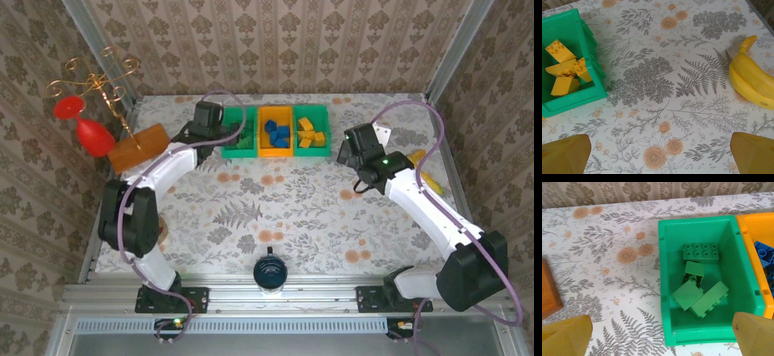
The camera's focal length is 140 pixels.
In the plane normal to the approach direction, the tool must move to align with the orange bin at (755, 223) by 15 cm to the right and 4 cm up.
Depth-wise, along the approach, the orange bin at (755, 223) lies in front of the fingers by 16 cm.
